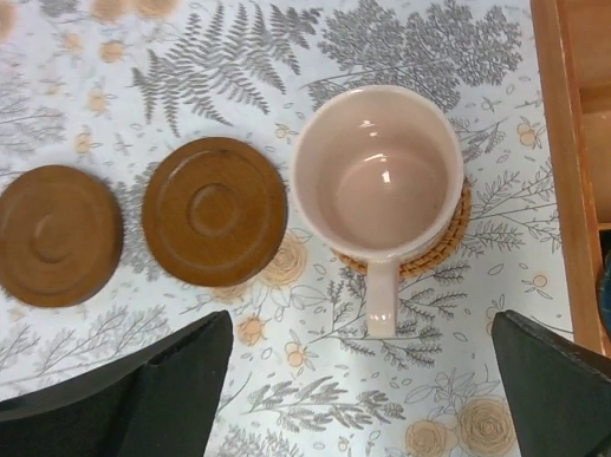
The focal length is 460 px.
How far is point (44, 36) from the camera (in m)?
0.376
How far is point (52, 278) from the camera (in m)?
0.345
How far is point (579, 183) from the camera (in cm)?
26.3
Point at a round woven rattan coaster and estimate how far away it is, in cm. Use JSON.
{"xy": [414, 268], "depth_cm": 31.4}
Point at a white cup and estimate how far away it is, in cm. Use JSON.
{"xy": [377, 160], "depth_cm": 30.9}
